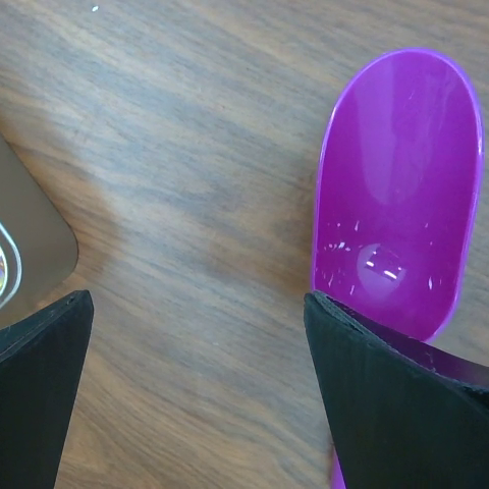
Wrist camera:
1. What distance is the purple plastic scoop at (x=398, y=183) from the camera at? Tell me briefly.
About 164 mm.
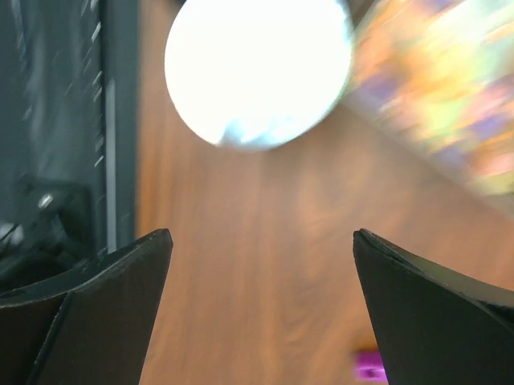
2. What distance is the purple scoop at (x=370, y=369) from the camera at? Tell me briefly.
About 326 mm.
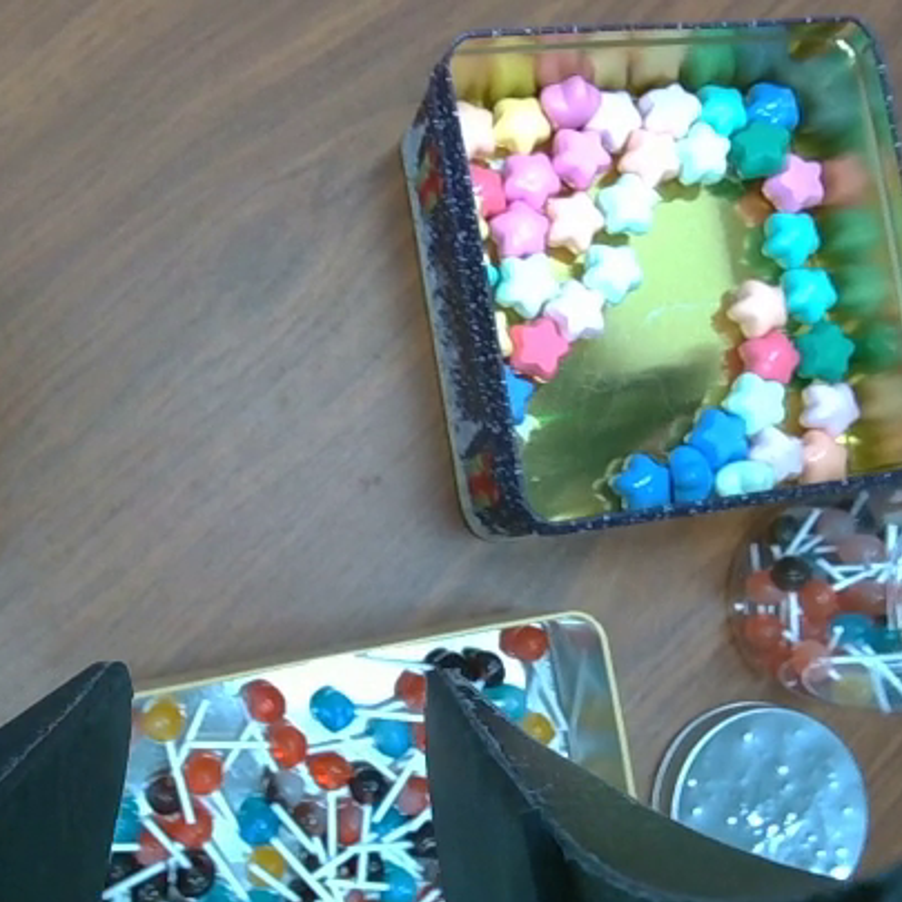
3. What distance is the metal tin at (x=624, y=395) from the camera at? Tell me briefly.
About 344 mm.
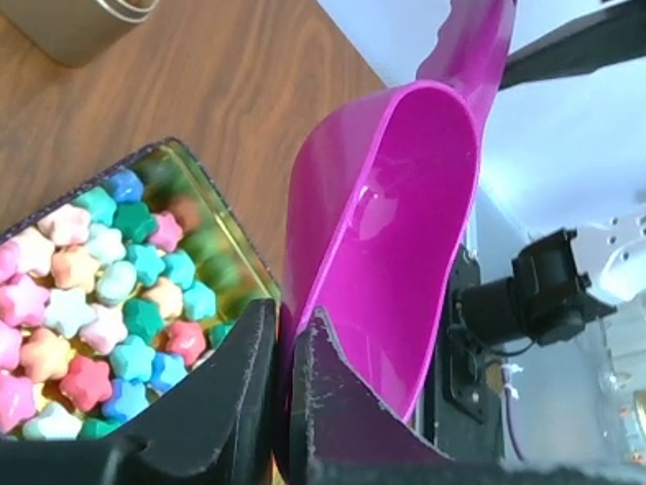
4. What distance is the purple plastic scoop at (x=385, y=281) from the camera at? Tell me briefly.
About 182 mm.
